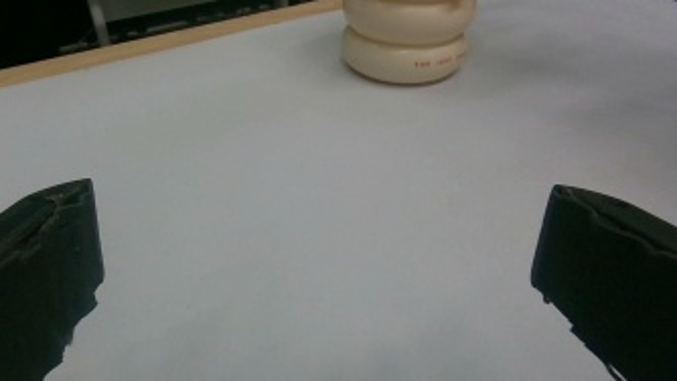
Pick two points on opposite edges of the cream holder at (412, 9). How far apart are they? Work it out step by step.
Physical size ≈ 9.4 cm
Edges: (345, 12), (473, 12)
Apparent size = 473 - 345 = 128 px
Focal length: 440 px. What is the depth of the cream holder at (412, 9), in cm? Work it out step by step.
Depth = focal length · physical size / apparent size = 440 · 9.4 / 128 = 32.3 cm
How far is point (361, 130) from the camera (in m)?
0.30
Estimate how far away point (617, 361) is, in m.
0.07
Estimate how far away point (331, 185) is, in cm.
26.0
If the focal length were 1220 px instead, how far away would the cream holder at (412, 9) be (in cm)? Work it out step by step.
Depth = focal length · physical size / apparent size = 1220 · 9.4 / 128 = 89.6 cm
